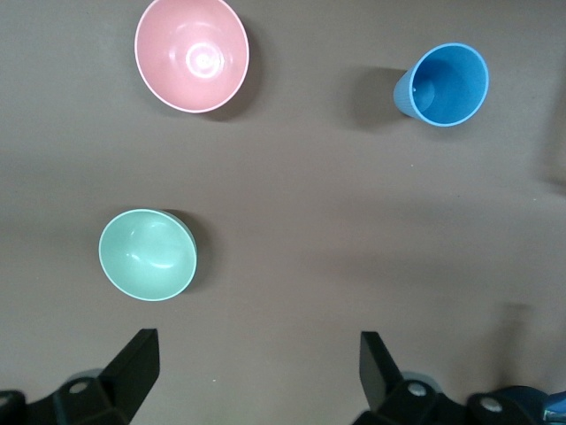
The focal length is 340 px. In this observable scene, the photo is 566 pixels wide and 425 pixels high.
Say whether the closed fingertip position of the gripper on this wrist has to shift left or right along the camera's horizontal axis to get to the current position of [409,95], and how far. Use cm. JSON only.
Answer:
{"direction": "right", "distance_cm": 14.4}

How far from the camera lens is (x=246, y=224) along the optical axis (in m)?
0.511

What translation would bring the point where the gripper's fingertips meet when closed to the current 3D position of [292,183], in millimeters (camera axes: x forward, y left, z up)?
(329, -21, 103)

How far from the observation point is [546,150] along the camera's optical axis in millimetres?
473

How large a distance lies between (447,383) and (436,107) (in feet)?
1.471

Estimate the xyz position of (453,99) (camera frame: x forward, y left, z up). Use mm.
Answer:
(413, -204, 139)

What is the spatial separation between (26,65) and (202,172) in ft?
0.896

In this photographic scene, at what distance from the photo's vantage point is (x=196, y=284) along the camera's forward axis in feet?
1.764

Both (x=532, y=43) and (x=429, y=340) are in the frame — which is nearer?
(x=532, y=43)

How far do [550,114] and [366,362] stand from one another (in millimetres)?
502

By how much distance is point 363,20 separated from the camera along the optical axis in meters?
0.438

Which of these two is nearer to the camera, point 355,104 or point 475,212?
point 355,104

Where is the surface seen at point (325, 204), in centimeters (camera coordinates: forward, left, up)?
(50.0, -5.8, 1.3)

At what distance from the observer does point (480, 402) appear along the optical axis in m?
0.096

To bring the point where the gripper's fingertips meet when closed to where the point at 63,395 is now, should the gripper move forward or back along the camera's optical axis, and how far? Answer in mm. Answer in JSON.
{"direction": "back", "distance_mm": 63}

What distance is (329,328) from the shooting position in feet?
1.804

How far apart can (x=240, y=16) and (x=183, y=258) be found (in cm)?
34.6

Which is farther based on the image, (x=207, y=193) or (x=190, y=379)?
(x=190, y=379)

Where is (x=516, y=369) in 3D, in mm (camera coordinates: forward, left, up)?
(559, -382, -257)

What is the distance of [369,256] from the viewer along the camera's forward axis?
20.38 inches

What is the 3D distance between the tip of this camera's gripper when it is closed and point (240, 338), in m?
0.425

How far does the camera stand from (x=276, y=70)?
17.94 inches

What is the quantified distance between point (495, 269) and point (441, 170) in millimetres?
180

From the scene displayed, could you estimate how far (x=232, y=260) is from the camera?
52.6 centimetres

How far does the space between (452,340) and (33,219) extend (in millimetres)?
685
